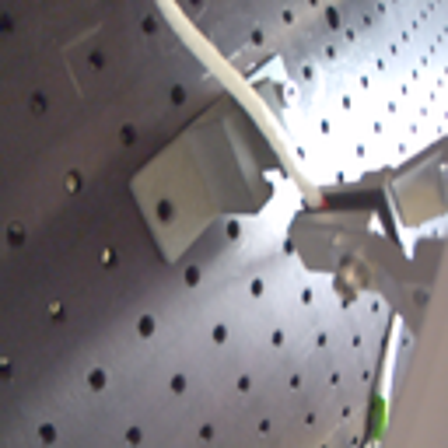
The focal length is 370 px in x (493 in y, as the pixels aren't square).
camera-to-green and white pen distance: 233 mm
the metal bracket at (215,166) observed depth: 139 mm
